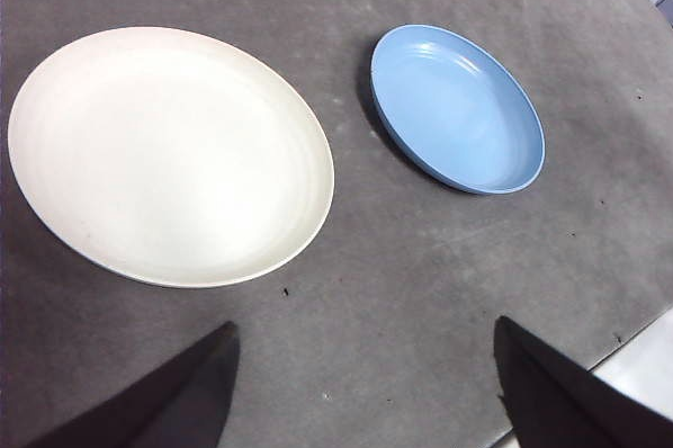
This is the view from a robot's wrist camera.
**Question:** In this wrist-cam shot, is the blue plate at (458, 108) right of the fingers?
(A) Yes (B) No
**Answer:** (A)

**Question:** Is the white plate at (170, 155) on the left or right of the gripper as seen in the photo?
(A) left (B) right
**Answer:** (A)

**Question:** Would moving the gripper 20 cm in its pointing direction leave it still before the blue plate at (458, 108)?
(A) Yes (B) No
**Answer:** (A)

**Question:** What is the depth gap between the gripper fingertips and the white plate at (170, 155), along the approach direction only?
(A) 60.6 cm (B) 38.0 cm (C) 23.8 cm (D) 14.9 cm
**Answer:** (C)

